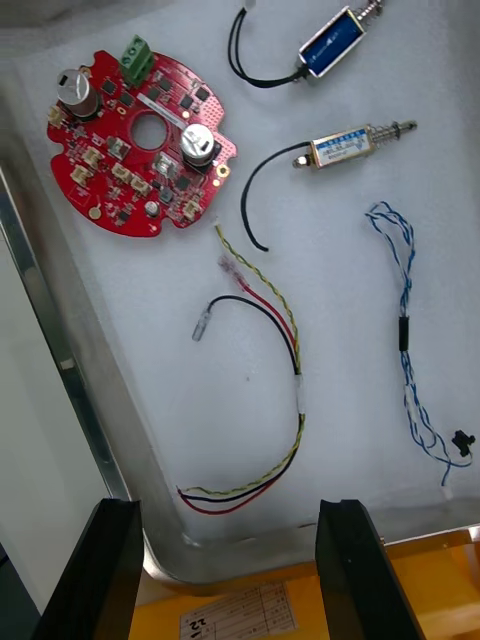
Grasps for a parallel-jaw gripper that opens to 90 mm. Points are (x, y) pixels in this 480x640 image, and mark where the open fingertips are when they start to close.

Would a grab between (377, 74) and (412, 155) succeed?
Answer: No

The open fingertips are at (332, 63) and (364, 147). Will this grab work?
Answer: No

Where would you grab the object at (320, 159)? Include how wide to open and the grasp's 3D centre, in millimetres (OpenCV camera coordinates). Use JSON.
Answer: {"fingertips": [[341, 108], [359, 181]], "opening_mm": 37, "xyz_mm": [61, -89, 201]}

